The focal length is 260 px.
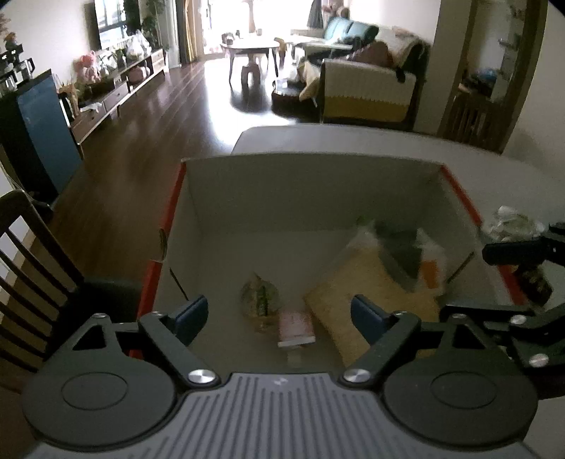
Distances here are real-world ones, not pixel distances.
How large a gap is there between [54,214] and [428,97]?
2.952 m

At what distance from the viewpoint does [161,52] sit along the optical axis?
285.7cm

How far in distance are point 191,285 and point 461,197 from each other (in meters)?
0.280

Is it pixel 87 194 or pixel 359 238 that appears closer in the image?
pixel 359 238

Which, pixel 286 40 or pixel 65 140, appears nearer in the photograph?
pixel 65 140

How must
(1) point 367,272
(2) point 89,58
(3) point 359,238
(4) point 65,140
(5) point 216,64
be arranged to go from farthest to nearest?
(5) point 216,64 → (2) point 89,58 → (4) point 65,140 → (3) point 359,238 → (1) point 367,272

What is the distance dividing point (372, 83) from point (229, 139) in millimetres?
1140

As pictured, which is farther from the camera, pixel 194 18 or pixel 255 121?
pixel 194 18

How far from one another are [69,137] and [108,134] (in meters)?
0.616

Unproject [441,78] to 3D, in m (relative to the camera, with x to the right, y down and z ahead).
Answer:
(1.281, -1.248, 1.532)

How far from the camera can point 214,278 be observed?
27.1cm

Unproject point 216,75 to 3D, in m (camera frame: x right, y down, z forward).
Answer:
(-0.863, -2.166, 3.047)

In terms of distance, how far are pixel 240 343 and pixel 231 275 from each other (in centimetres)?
7.5

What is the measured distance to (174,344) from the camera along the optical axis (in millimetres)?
75

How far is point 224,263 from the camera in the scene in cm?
28.2

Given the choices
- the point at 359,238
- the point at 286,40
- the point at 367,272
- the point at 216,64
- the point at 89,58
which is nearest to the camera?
the point at 367,272

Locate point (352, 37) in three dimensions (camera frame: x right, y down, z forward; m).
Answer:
(0.715, -1.945, 1.985)

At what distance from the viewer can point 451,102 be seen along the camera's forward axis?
1674 millimetres

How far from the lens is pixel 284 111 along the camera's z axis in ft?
7.350

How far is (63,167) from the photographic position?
1424 mm

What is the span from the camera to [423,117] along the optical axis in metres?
1.807

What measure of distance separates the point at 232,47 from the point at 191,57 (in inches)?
68.83

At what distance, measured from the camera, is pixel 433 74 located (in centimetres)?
152.3
